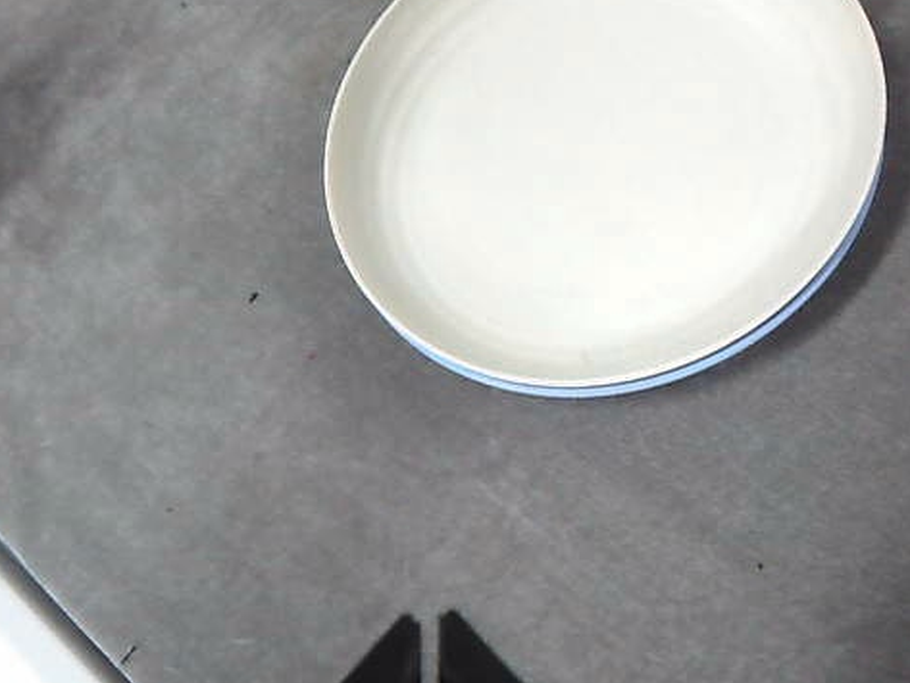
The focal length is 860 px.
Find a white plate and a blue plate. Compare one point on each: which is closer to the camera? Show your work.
White plate: at (603, 168), depth ≈ 34.1 cm
Blue plate: at (641, 383), depth ≈ 30.0 cm
Comparison: 30.0 < 34.1
Closer: blue plate
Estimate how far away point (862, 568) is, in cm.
27.8
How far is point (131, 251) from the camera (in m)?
0.408
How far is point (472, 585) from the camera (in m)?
0.314
